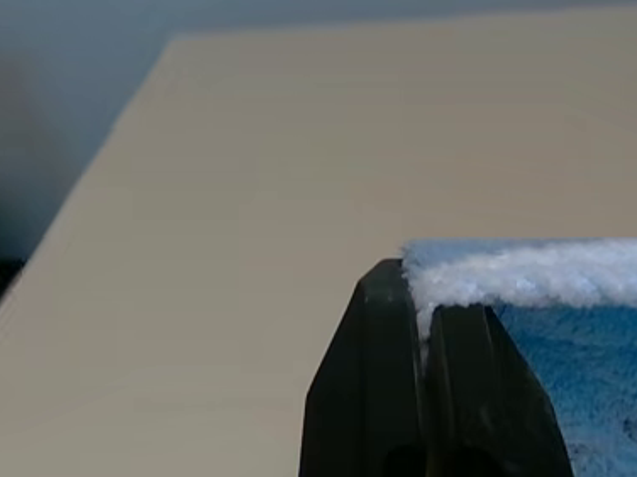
Query: Ranking the point at x=58, y=384 and the point at x=534, y=474 by distance from the camera, which comes out farther?
Result: It's the point at x=58, y=384.
Query: The point at x=360, y=328 or the point at x=302, y=325: which one is farther away from the camera?
Result: The point at x=302, y=325, by depth.
Query: Answer this for the image: the point at x=148, y=7 closer to the camera than the point at x=529, y=466?
Result: No.
Query: Straight-line distance, the point at x=360, y=328 to the point at x=529, y=466?
Result: About 1.3 inches apart.
Query: I want to know how far the point at x=385, y=251 is from the camera.
Result: Roughly 19.5 inches.
